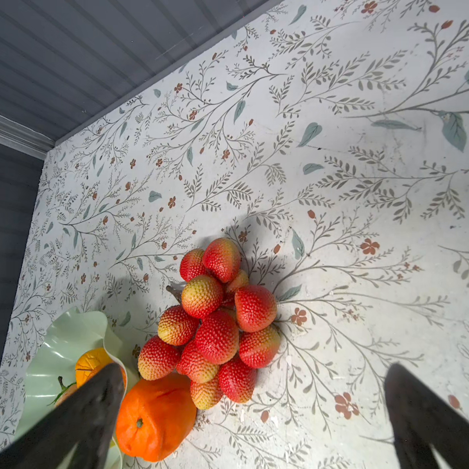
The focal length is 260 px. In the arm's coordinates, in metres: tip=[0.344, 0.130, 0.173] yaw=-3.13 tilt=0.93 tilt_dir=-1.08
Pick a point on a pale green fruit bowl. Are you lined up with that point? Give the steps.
Pale green fruit bowl: pixel (79, 333)
Going straight down, the gripper lands at: (350, 345)
Gap right in the picture ≈ -0.364 m
Gap up in the picture ≈ 0.005 m
Picture right, in the arm's axes = (cos(yaw), sin(yaw)) = (cos(-3.13), sin(-3.13)) = (-1.000, -0.012)
Picture up, in the arm's axes = (-sin(yaw), cos(yaw)) = (0.012, -1.000)
Move = gap right × picture right + gap up × picture up = -0.364 × (-1.000, -0.012) + 0.005 × (0.012, -1.000) = (0.364, -0.001) m
Goal = tip + move = (0.344, 0.130) + (0.364, -0.001) = (0.708, 0.129) m
Distance to move = √(0.364² + (-0.001)²) = 0.364 m
Lined up (within 0.02 m)? 0.364 ≥ 0.02, so no
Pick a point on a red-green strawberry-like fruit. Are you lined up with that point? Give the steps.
Red-green strawberry-like fruit: pixel (253, 298)
Going straight down, the gripper lands at: (350, 345)
Gap right in the picture ≈ -0.067 m
Gap up in the picture ≈ 0.037 m
Picture right, in the arm's axes = (cos(yaw), sin(yaw)) = (cos(-3.13), sin(-3.13)) = (-1.000, -0.012)
Picture up, in the arm's axes = (-sin(yaw), cos(yaw)) = (0.012, -1.000)
Move = gap right × picture right + gap up × picture up = -0.067 × (-1.000, -0.012) + 0.037 × (0.012, -1.000) = (0.067, -0.036) m
Goal = tip + move = (0.344, 0.130) + (0.067, -0.036) = (0.411, 0.094) m
Distance to move = √(0.067² + (-0.036)²) = 0.076 m
Lined up (within 0.02 m)? 0.076 ≥ 0.02, so no
